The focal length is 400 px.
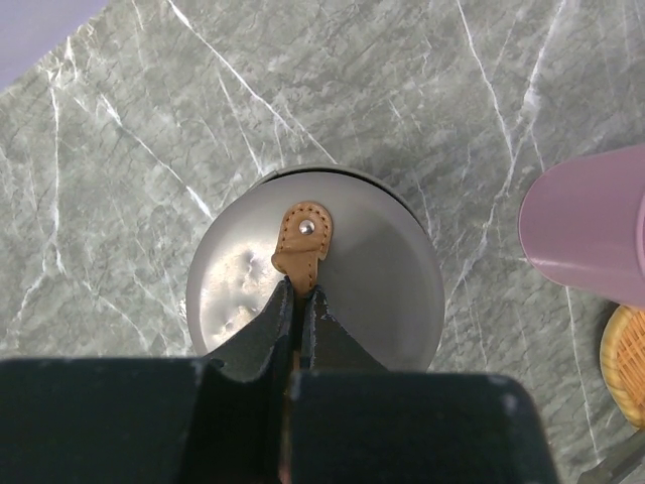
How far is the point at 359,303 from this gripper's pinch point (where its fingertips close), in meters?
0.021

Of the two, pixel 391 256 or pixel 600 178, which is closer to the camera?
pixel 391 256

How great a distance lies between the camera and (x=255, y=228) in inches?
6.12

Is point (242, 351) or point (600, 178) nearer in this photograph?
point (242, 351)

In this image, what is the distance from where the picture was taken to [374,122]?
0.323 m

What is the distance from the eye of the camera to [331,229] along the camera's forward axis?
5.91 inches

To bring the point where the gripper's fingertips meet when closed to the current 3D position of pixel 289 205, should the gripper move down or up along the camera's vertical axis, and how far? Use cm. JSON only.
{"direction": "up", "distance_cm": 3.3}

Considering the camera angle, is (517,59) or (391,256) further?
(517,59)

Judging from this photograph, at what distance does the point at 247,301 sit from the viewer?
15.5 cm

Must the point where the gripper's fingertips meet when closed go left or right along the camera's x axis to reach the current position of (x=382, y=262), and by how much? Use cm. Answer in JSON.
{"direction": "right", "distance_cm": 3.0}

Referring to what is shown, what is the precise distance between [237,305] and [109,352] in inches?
10.64

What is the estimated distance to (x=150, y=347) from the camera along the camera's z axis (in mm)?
356

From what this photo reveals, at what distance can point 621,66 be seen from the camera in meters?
0.304

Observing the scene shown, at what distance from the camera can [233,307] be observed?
0.513 ft

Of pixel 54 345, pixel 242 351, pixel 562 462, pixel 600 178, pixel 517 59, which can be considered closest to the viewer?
pixel 242 351

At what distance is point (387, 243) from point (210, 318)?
0.076 meters

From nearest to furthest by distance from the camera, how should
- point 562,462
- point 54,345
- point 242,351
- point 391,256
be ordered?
point 242,351 < point 391,256 < point 562,462 < point 54,345

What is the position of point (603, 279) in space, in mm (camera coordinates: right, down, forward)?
(164, 20, 226)

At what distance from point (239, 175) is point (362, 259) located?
0.697ft

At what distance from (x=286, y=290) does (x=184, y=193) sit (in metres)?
0.243

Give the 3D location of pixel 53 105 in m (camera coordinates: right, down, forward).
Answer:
(-0.236, -0.123, 0.345)

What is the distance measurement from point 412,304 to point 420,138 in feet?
0.672

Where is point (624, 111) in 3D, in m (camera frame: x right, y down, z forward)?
(0.238, -0.105, 0.307)

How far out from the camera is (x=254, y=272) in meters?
0.155

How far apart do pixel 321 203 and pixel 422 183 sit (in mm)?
193

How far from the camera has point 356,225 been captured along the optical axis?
0.153m

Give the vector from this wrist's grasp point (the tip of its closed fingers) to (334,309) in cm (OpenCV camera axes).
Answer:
(1.1, 0.7, 0.2)
